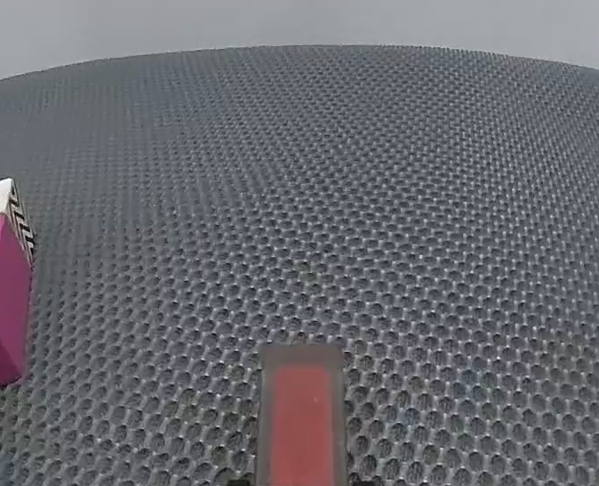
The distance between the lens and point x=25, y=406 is 165 millimetres.
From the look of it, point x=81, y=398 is 165 millimetres from the camera.
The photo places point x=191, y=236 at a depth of 223 millimetres.
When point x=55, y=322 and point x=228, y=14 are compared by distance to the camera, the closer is point x=55, y=322.
